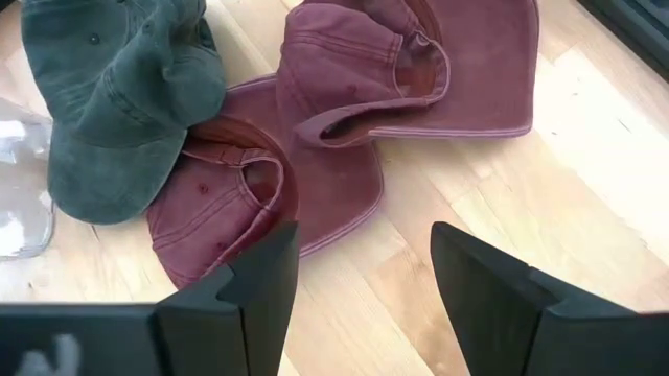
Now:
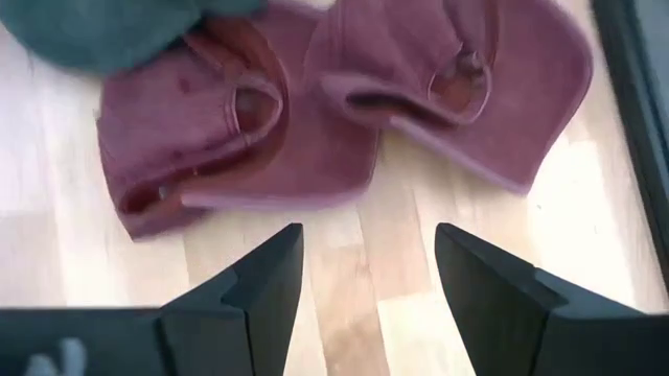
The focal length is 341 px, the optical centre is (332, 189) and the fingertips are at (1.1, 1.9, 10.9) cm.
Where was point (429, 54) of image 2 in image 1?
[379, 58]
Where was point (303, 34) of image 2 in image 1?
[269, 101]
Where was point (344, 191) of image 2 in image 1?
[366, 209]
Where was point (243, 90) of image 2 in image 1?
[246, 167]
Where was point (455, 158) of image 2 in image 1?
[443, 135]
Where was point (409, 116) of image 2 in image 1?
[385, 120]
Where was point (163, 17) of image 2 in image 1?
[162, 148]
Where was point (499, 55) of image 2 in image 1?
[441, 24]
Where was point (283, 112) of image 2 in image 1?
[285, 169]
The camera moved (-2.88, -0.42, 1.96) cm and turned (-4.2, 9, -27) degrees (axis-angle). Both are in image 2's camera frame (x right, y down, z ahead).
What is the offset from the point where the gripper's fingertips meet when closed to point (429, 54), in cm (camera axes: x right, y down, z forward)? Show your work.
Match in image 1: (379, 58)
Lens distortion: small
Without the rotation = (379, 58) rotated by (4.2, -9, 27) degrees = (388, 57)
Disparity in x = 388 - 429 = -41 px
Pixels from centre = 388 - 332 = 56 px
Depth = (focal length · move right - pixels from centre · move ahead) / disparity = (341 · (-2.88) - 56 · 1.96) / (-41) = (-982.08 - 109.76) / (-41) = -1091.84 / (-41) = 26.6 cm
Right of the camera = (x - centre x) · depth / focal length = (429 - 332) · 26.6 / 341 = 7.6 cm
Down from the camera = (y - centre y) · depth / focal length = (54 - 189) · 26.6 / 341 = -10.5 cm
Offset = (right, down, depth) - fingertips = (7.6, -10.5, 26.6) - (1.1, 1.9, 10.9) = (6.5, -12.4, 15.7) cm
If I closed now, would that point be between the fingertips? no
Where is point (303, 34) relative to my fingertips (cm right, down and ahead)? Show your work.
Match in image 1: (269, 101)
Lens distortion: small
Without the rotation = (269, 101) rotated by (4.2, -9, 27) degrees = (268, 38)
Disparity in x = 268 - 303 = -35 px
Pixels from centre = 268 - 332 = -64 px
Depth = (focal length · move right - pixels from centre · move ahead) / disparity = (341 · (-2.88) - (-64) · 1.96) / (-35) = (-982.08 - (-125.44)) / (-35) = -856.64 / (-35) = 24.5 cm
Right of the camera = (x - centre x) · depth / focal length = (303 - 332) · 24.5 / 341 = -2.1 cm
Down from the camera = (y - centre y) · depth / focal length = (34 - 189) · 24.5 / 341 = -11.1 cm
Offset = (right, down, depth) - fingertips = (-2.1, -11.1, 24.5) - (1.1, 1.9, 10.9) = (-3.2, -13.0, 13.6) cm
If I closed now, would that point be between the fingertips? no
